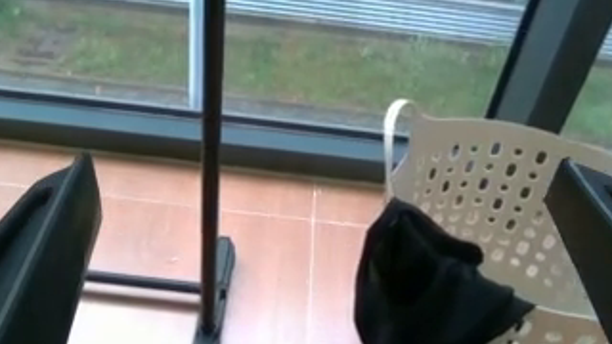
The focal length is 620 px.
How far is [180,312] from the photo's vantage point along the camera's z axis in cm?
94.2

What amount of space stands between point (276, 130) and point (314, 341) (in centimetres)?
51.6

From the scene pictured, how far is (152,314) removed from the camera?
93.2 cm

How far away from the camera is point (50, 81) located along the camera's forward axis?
4.278ft

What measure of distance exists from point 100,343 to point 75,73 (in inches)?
25.67

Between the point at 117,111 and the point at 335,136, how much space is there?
0.459m

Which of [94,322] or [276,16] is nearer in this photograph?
[94,322]

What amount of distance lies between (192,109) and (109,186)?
28.0cm

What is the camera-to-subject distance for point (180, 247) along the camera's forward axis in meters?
1.042

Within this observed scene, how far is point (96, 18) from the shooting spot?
1257 millimetres

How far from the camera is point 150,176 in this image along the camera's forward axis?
3.850ft

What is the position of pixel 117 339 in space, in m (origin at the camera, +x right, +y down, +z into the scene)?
(-0.280, 0.248, 0.891)

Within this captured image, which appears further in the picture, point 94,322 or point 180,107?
point 180,107

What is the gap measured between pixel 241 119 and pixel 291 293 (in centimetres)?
47.6

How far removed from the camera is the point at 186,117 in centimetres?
131.6

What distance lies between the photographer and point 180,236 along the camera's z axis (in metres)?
1.062

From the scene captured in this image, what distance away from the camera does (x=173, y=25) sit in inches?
50.81

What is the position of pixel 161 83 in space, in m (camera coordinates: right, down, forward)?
(-0.314, -0.191, 1.341)

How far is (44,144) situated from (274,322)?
60.4 cm

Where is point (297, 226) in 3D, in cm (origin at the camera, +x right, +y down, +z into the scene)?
(-1.7, 10.0, 112.1)
